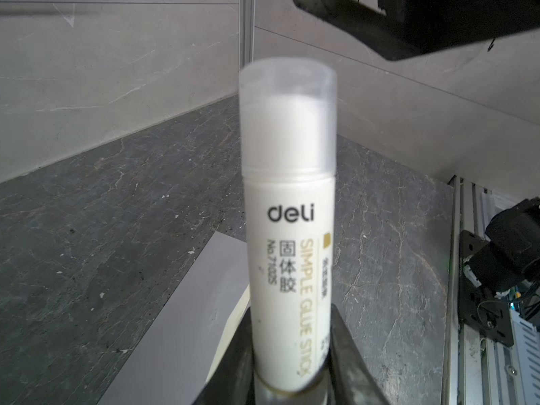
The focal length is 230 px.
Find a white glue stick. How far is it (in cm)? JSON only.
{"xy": [287, 87], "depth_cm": 4.8}
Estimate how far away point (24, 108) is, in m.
0.386
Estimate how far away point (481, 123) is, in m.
0.546
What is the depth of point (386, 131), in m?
0.671
